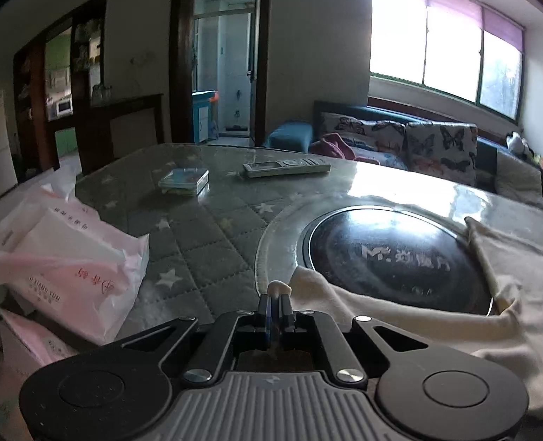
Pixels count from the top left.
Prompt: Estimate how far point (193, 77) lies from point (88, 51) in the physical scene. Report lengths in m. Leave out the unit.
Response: 1.652

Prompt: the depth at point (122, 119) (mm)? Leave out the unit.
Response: 1992

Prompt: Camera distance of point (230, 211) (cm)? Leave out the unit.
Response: 32.6

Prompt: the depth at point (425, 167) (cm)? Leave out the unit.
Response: 155.8

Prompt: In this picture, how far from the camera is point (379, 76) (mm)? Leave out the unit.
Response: 2156

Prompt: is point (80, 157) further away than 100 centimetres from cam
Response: yes

